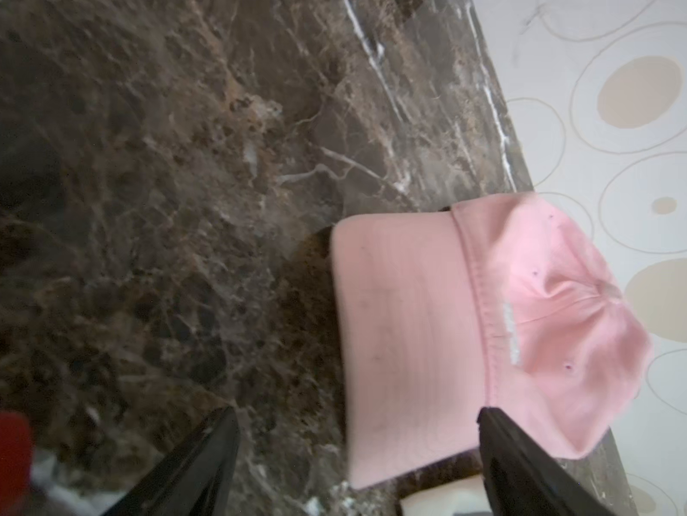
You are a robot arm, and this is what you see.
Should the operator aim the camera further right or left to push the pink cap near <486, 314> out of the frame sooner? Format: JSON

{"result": "left"}

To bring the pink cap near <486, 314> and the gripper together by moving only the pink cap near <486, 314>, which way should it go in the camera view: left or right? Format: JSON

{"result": "left"}

